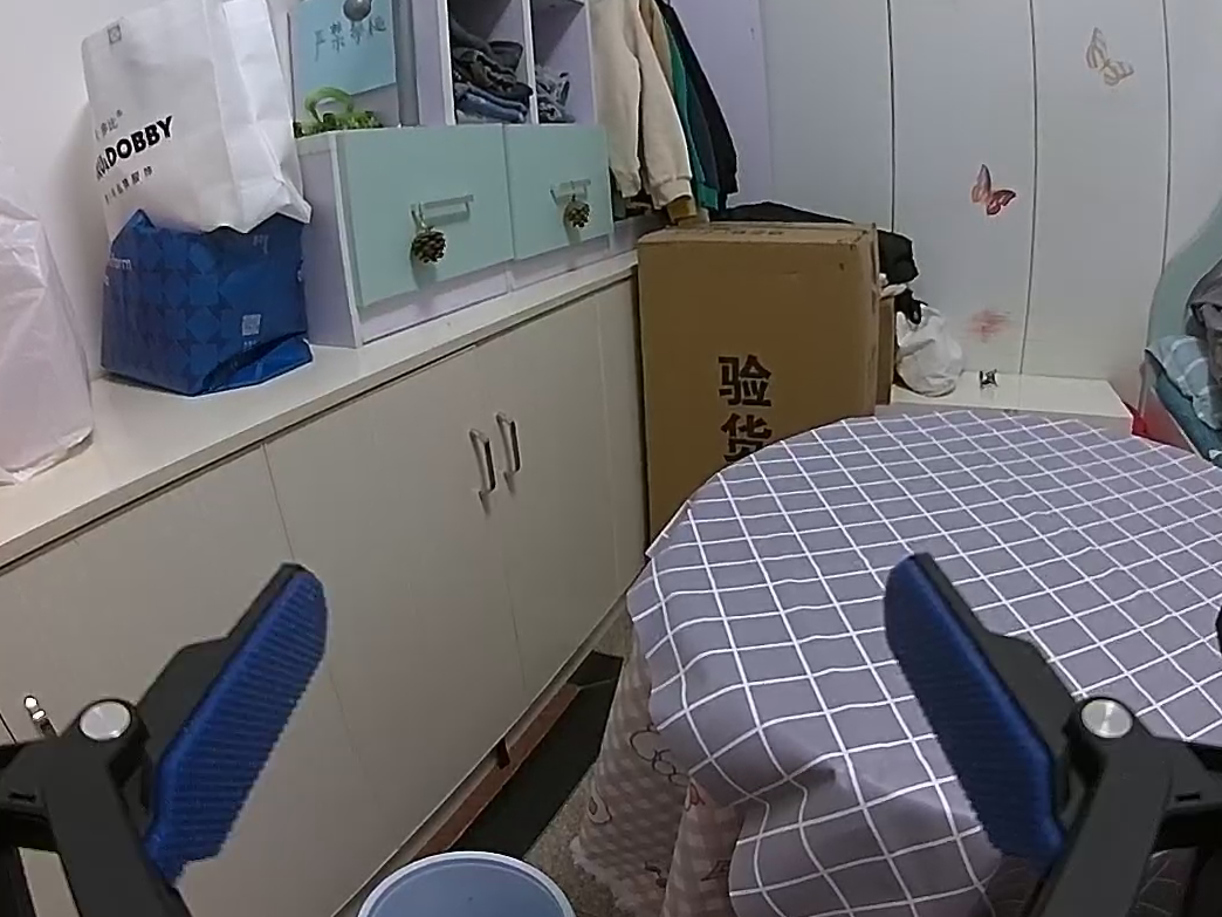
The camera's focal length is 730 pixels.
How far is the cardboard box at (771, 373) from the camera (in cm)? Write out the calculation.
Physical span ≈ 46.5 cm
Opposite edges: (642, 379), (877, 369)
Apparent span = √((877 − 642)² + (379 − 369)²) = 235 px
Depth = focal length × physical span ÷ apparent span = 730 × 46.5 ÷ 235 = 144.4 cm
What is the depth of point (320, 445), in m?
0.758
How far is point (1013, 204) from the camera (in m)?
1.632
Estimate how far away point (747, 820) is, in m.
0.356
